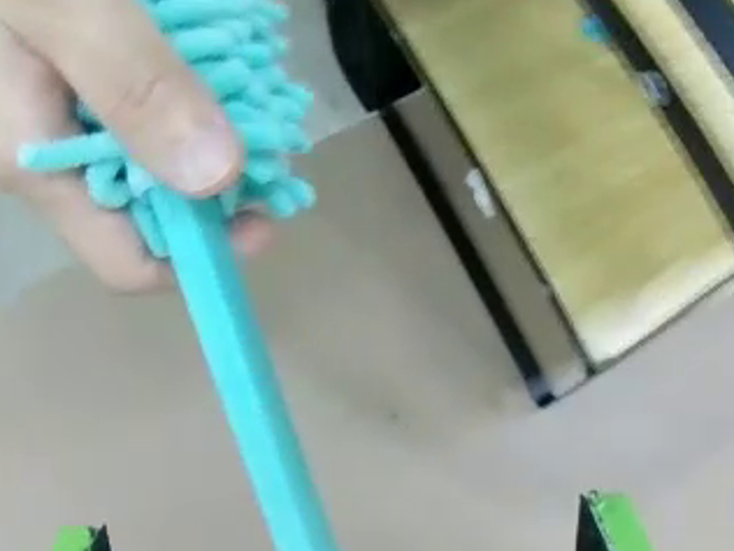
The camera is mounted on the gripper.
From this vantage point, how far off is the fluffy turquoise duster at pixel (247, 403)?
I'd say 7.9in.
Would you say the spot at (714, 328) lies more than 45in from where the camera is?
No
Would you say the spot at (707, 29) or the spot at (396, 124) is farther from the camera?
The spot at (396, 124).
